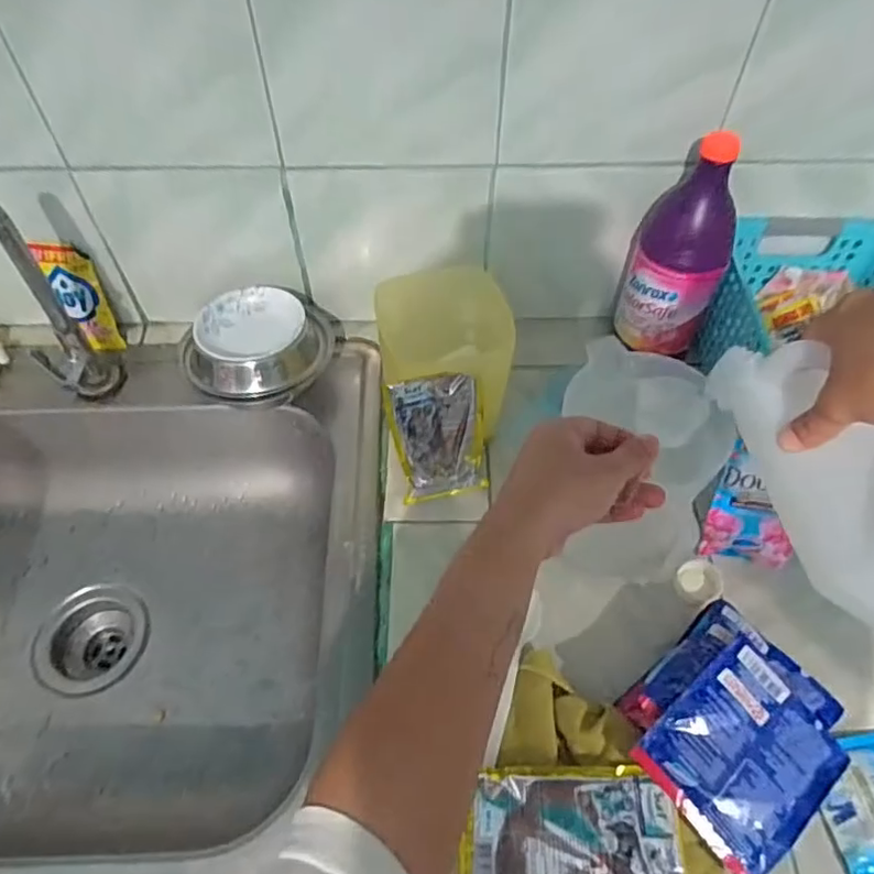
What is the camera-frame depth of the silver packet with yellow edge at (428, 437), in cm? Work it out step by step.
Edges: (426, 376), (450, 495)
Real size across the line of sight ≈ 10.9 cm
Size in pixels = √((450 - 426)² + (495 - 376)²) = 121 px
Focal length ≈ 630 px
Depth = focal length × real size / size in pixels = 630 × 10.9 / 121 = 56.8 cm
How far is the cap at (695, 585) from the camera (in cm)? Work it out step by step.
Edges: (673, 582), (723, 582)
Real size across the line of sight ≈ 4.4 cm
Size in pixels = 723 - 673 = 50 px
Depth = focal length × real size / size in pixels = 630 × 4.4 / 50 = 55.4 cm
